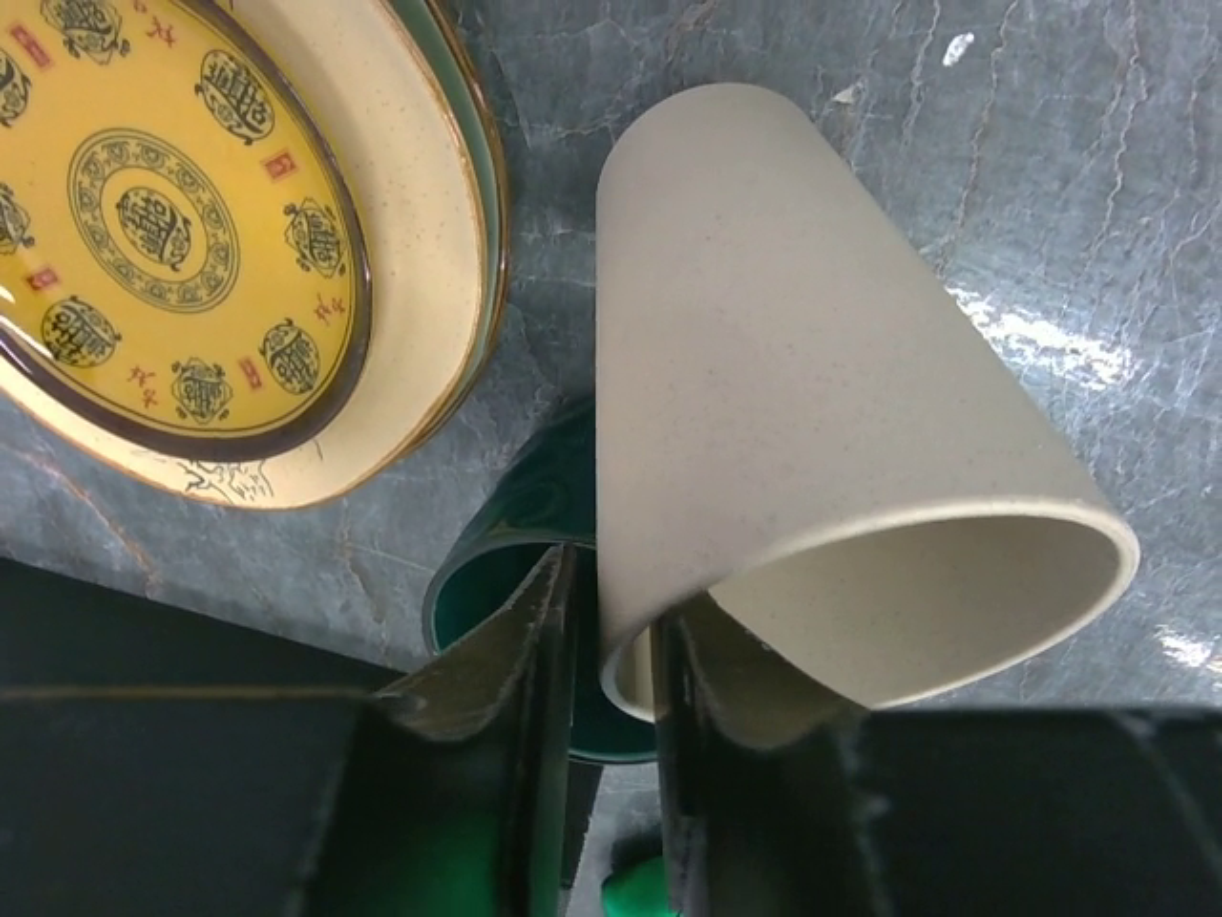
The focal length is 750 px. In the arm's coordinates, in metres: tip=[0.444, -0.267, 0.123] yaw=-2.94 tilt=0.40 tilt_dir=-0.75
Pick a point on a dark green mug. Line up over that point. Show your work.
Dark green mug: pixel (541, 507)
Spot straight below the gripper: (697, 344)
Offset right in the image ≈ -0.029 m
Offset up in the image ≈ -0.017 m
Image right, in the arm's axes = (cos(yaw), sin(yaw)) = (cos(-2.94), sin(-2.94)) = (-0.980, -0.200)
Image up, in the arm's axes = (-sin(yaw), cos(yaw)) = (0.200, -0.980)
Move = offset right × image right + offset up × image up = -0.029 × (-0.980, -0.200) + (-0.017) × (0.200, -0.980) = (0.025, 0.022) m
Goal = tip + move = (0.444, -0.267) + (0.025, 0.022) = (0.469, -0.245) m
Length of the move = √(0.025² + 0.022²) = 0.033 m
Lined up already (within 0.02 m)? 0.033 ≥ 0.02, so no
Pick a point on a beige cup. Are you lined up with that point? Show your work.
Beige cup: pixel (825, 459)
Spot straight below the gripper: (697, 344)
Offset right in the image ≈ 0.036 m
Offset up in the image ≈ 0.041 m, after correcting for the viewing angle (in raw pixels, the point is below the landing spot)
Image right, in the arm's axes = (cos(yaw), sin(yaw)) = (cos(-2.94), sin(-2.94)) = (-0.980, -0.200)
Image up, in the arm's axes = (-sin(yaw), cos(yaw)) = (0.200, -0.980)
Move = offset right × image right + offset up × image up = 0.036 × (-0.980, -0.200) + 0.041 × (0.200, -0.980) = (-0.027, -0.047) m
Goal = tip + move = (0.444, -0.267) + (-0.027, -0.047) = (0.417, -0.314) m
Length of the move = √((-0.027)² + (-0.047)²) = 0.054 m
Lined up (within 0.02 m)? 0.054 ≥ 0.02, so no
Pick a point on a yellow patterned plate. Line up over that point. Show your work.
Yellow patterned plate: pixel (184, 266)
Spot straight below the gripper: (697, 344)
Offset right in the image ≈ -0.156 m
Offset up in the image ≈ 0.026 m
Image right, in the arm's axes = (cos(yaw), sin(yaw)) = (cos(-2.94), sin(-2.94)) = (-0.980, -0.200)
Image up, in the arm's axes = (-sin(yaw), cos(yaw)) = (0.200, -0.980)
Move = offset right × image right + offset up × image up = -0.156 × (-0.980, -0.200) + 0.026 × (0.200, -0.980) = (0.158, 0.006) m
Goal = tip + move = (0.444, -0.267) + (0.158, 0.006) = (0.602, -0.261) m
Length of the move = √(0.158² + 0.006²) = 0.158 m
Lined up already (within 0.02 m)? 0.158 ≥ 0.02, so no
